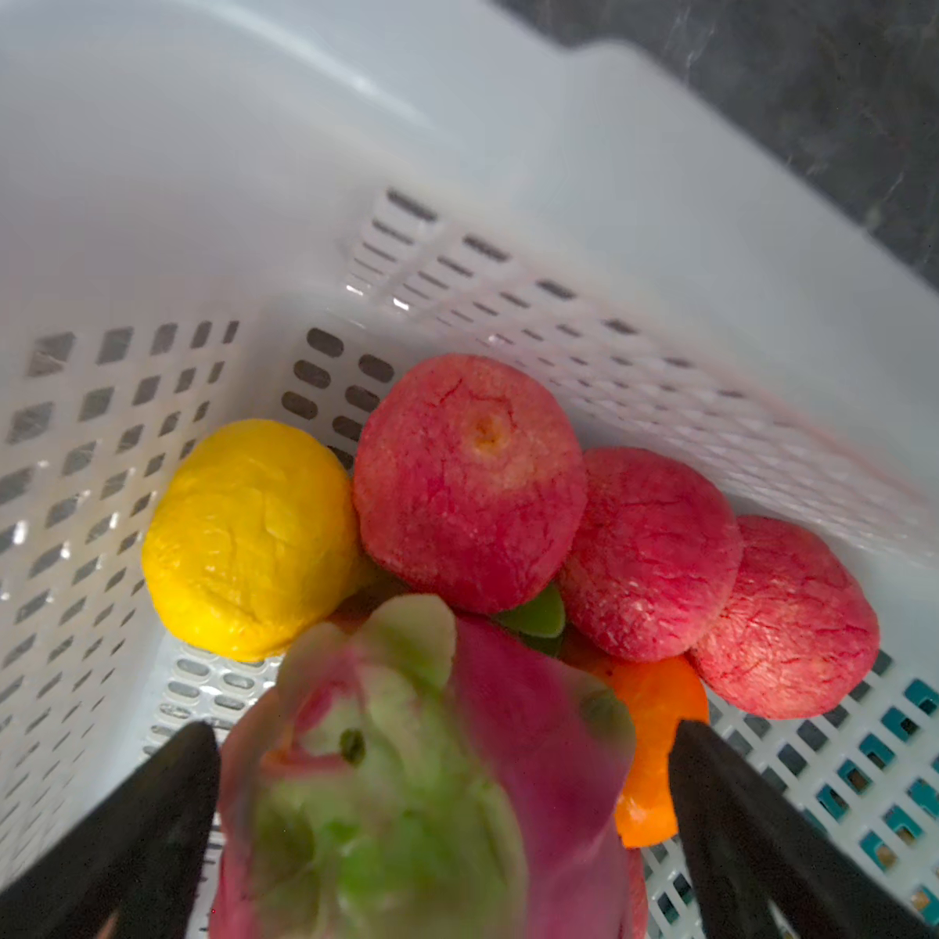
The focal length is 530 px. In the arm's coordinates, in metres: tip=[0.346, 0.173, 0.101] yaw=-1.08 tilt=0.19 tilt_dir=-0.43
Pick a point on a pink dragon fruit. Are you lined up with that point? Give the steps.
Pink dragon fruit: pixel (416, 773)
Going straight down, the gripper lands at: (436, 753)
Error right in the picture ≈ -0.005 m
Error up in the picture ≈ 0.010 m, after correcting for the viewing angle (in raw pixels, the point is below the landing spot)
Picture right, in the arm's axes = (cos(yaw), sin(yaw)) = (cos(-1.08), sin(-1.08)) = (0.471, -0.882)
Picture up, in the arm's axes = (-sin(yaw), cos(yaw)) = (0.882, 0.471)
Move = error right · picture right + error up · picture up = -0.005 · (0.471, -0.882) + 0.010 · (0.882, 0.471) = (0.006, 0.009) m
Goal = tip + move = (0.346, 0.173) + (0.006, 0.009) = (0.352, 0.182) m
Length of the move = √(0.006² + 0.009²) = 0.011 m
Lined up (within 0.02 m)? 0.011 < 0.02, so yes
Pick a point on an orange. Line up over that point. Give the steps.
Orange: pixel (651, 732)
Going straight down, the gripper lands at: (436, 753)
Error right in the picture ≈ 0.068 m
Error up in the picture ≈ -0.044 m, after correcting for the viewing angle (in raw pixels, the point is above the landing spot)
Picture right, in the arm's axes = (cos(yaw), sin(yaw)) = (cos(-1.08), sin(-1.08)) = (0.471, -0.882)
Picture up, in the arm's axes = (-sin(yaw), cos(yaw)) = (0.882, 0.471)
Move = error right · picture right + error up · picture up = 0.068 · (0.471, -0.882) + (-0.044) · (0.882, 0.471) = (-0.007, -0.081) m
Goal = tip + move = (0.346, 0.173) + (-0.007, -0.081) = (0.339, 0.092) m
Length of the move = √((-0.007)² + (-0.081)²) = 0.081 m
Lined up to begin with (within 0.02 m)? 0.081 ≥ 0.02, so no
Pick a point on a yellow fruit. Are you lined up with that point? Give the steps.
Yellow fruit: pixel (253, 537)
Going straight down, the gripper lands at: (436, 753)
Error right in the picture ≈ -0.035 m
Error up in the picture ≈ 0.024 m
Picture right, in the arm's axes = (cos(yaw), sin(yaw)) = (cos(-1.08), sin(-1.08)) = (0.471, -0.882)
Picture up, in the arm's axes = (-sin(yaw), cos(yaw)) = (0.882, 0.471)
Move = error right · picture right + error up · picture up = -0.035 · (0.471, -0.882) + 0.024 · (0.882, 0.471) = (0.005, 0.042) m
Goal = tip + move = (0.346, 0.173) + (0.005, 0.042) = (0.351, 0.215) m
Length of the move = √(0.005² + 0.042²) = 0.042 m
Lined up (within 0.02 m)? 0.042 ≥ 0.02, so no
